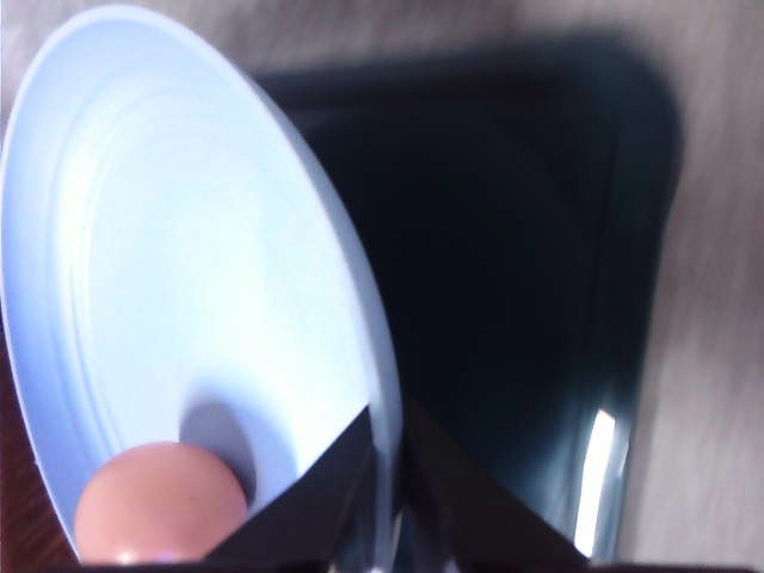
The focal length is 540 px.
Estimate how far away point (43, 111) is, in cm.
17.0
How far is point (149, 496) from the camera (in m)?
0.152
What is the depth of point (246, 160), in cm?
13.5
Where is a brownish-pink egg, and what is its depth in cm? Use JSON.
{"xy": [165, 500], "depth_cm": 15.1}
